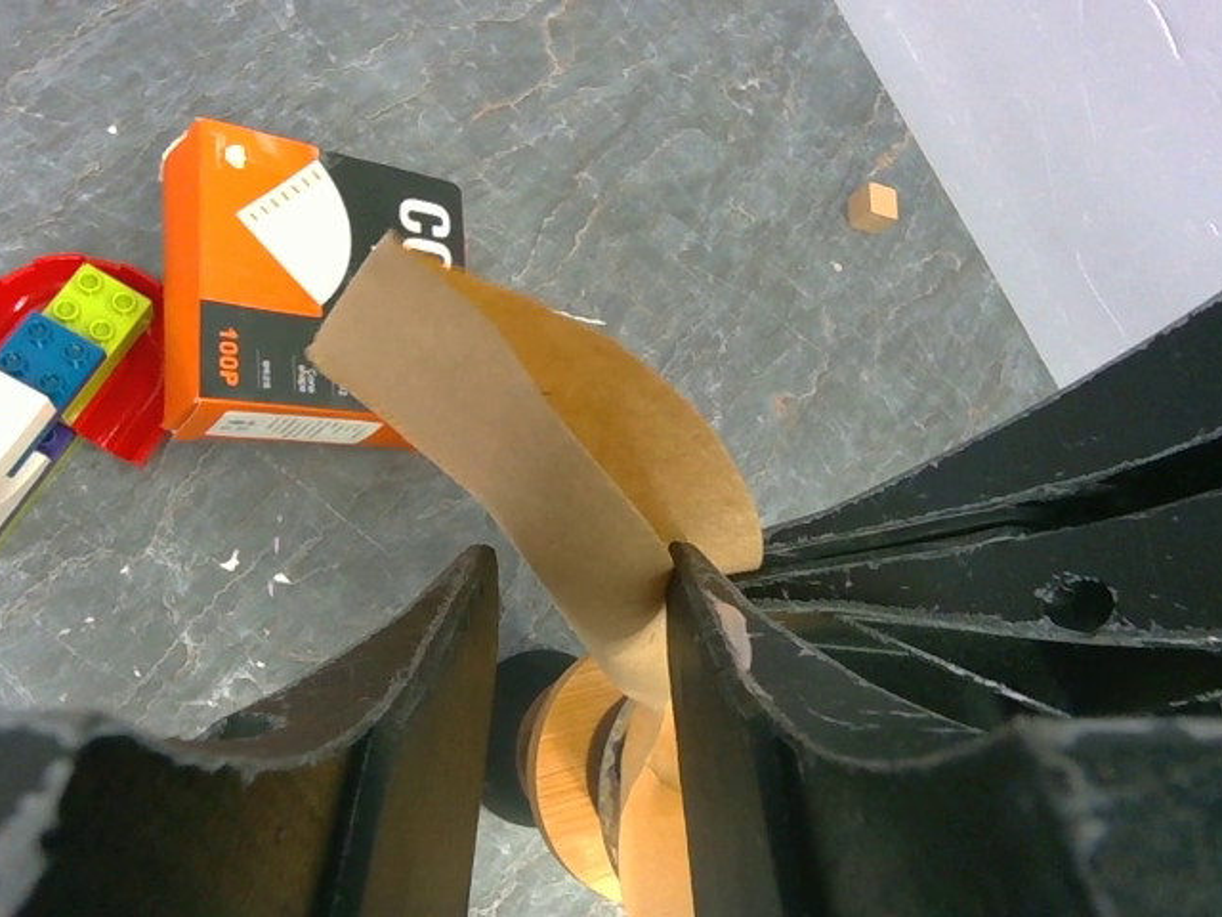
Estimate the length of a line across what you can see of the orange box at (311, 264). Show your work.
Real size ≈ 13.8 cm
Opposite edges: (305, 440), (315, 148)
Apparent size = √((315 − 305)² + (440 − 148)²) = 292 px
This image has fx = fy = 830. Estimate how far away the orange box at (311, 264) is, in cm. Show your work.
Distance from the camera = focal length × real size ÷ apparent size = 830 × 13.8 ÷ 292 = 39.2 cm
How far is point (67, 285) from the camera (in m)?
0.357
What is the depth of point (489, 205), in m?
0.503
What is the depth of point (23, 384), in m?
0.320
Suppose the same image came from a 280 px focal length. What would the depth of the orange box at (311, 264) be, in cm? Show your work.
Distance from the camera = focal length × real size ÷ apparent size = 280 × 13.8 ÷ 292 = 13.2 cm
